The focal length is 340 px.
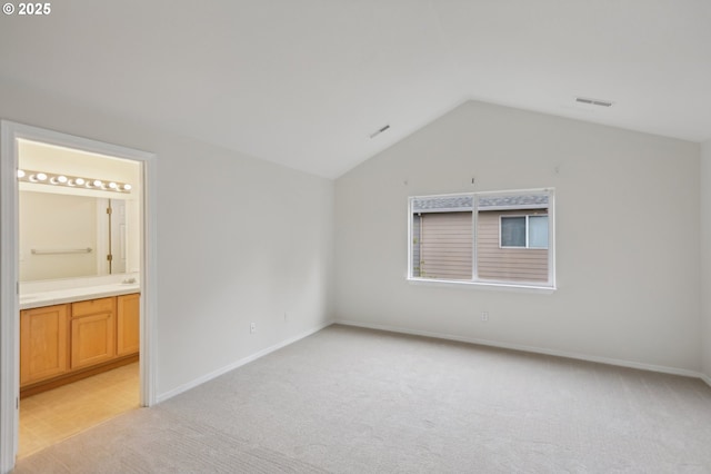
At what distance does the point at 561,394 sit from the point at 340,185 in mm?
3924

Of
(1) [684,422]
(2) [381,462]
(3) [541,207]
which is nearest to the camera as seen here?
(2) [381,462]

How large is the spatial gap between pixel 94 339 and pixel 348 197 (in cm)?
363

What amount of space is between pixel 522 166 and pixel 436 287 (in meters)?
1.93

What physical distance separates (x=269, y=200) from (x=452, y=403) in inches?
115

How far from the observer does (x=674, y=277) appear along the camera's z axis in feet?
11.6

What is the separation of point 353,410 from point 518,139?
363 centimetres

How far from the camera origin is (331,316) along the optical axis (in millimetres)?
5465

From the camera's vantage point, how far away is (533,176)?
4129mm

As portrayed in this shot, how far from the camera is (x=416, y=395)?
9.98 feet

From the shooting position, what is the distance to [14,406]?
6.93ft

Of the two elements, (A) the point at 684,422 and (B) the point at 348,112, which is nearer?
(A) the point at 684,422

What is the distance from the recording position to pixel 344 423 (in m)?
2.58

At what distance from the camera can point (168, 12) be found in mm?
1926

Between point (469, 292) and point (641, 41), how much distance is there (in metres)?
3.14

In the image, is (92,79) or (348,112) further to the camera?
(348,112)

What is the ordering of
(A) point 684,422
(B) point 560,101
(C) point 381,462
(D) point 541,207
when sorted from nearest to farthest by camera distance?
(C) point 381,462 < (A) point 684,422 < (B) point 560,101 < (D) point 541,207

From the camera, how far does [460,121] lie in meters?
4.54

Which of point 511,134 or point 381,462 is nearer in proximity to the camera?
point 381,462

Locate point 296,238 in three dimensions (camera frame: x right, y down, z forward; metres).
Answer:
(-0.81, 0.02, 4.61)

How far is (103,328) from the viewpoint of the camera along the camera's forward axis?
11.6ft

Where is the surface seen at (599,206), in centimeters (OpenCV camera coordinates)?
(276, -35, 381)

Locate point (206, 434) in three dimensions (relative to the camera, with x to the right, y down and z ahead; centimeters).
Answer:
(-108, 142, 243)
